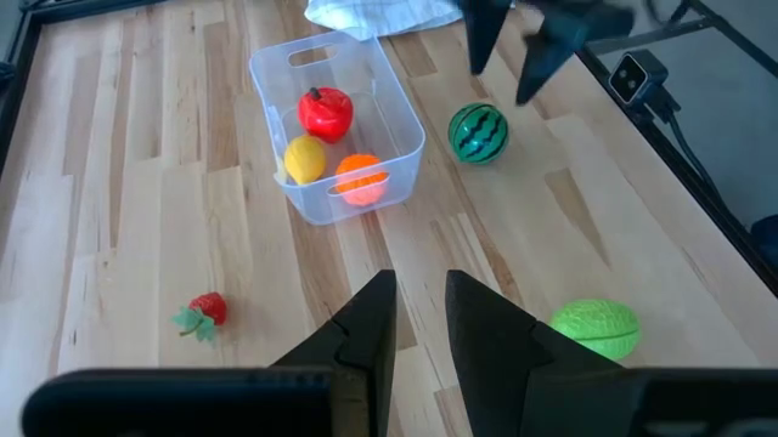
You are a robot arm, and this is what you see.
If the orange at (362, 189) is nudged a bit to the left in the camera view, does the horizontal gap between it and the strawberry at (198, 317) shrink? yes
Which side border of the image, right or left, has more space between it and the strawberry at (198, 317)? right
